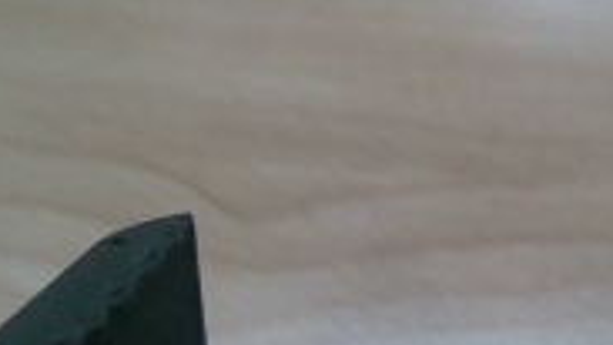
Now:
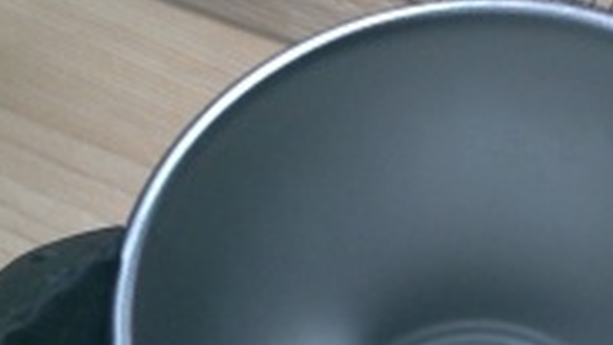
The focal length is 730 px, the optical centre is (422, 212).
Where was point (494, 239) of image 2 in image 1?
out of view
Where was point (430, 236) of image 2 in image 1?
out of view
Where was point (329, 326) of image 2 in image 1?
out of view
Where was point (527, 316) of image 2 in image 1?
out of view
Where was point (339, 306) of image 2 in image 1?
out of view
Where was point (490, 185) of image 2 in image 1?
out of view
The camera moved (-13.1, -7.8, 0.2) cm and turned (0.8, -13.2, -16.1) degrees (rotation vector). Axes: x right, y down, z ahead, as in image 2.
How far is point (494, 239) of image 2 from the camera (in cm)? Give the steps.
Match in image 1: out of view, so can't triangulate
Depth ≈ 11.4 cm
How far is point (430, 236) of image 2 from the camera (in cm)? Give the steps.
Match in image 1: out of view, so can't triangulate
Depth ≈ 11.3 cm
